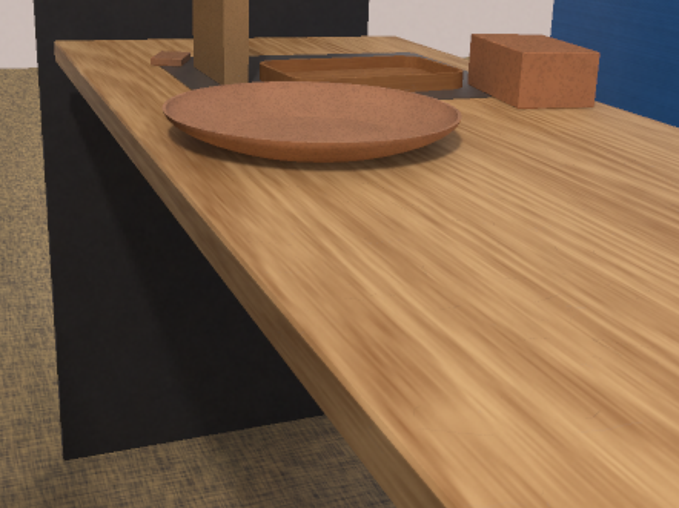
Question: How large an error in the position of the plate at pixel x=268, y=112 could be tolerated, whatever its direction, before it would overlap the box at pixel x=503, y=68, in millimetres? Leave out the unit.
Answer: 131

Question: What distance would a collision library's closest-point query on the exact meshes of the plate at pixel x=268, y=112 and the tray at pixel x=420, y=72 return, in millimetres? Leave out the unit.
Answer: 56

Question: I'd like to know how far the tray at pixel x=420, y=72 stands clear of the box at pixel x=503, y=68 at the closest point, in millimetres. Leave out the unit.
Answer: 10

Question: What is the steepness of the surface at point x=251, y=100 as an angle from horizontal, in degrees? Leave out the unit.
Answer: 29

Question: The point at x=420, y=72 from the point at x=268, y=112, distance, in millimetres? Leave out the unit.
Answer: 299

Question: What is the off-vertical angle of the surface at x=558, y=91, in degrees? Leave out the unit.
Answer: 0

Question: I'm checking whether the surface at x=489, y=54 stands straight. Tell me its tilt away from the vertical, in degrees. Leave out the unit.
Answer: 0

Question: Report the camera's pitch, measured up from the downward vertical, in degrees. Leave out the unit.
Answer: 70

